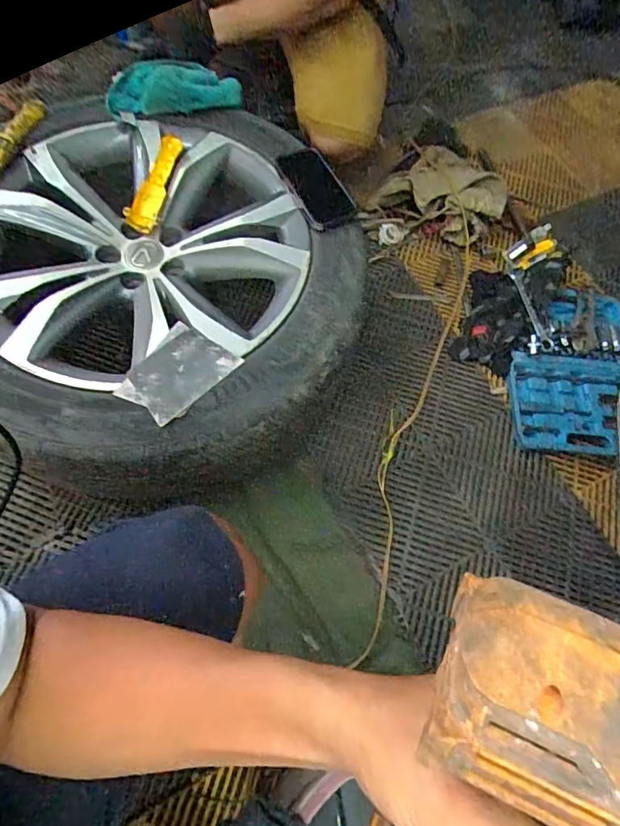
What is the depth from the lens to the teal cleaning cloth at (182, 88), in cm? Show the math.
Edge pixels: (105, 95), (241, 86)
True size across the view ≈ 23.3 cm
Size in pixels = √((241 - 105)² + (95 - 86)²) = 136 px
Focal length ≈ 500 px
Depth = focal length · true size / size in pixels = 500 · 23.3 / 136 = 85.7 cm
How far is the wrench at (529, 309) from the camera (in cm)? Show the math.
Edge pixels: (512, 272), (548, 348)
True size across the view ≈ 18.2 cm
Size in pixels = √((548 - 512)² + (348 - 272)²) = 84 px
Depth = focal length · true size / size in pixels = 500 · 18.2 / 84 = 108.3 cm
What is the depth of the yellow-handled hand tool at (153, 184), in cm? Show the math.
Edge pixels: (180, 140), (132, 230)
True size across the view ≈ 17.6 cm
Size in pixels = √((180 - 132)² + (230 - 140)²) = 102 px
Depth = focal length · true size / size in pixels = 500 · 17.6 / 102 = 86.3 cm
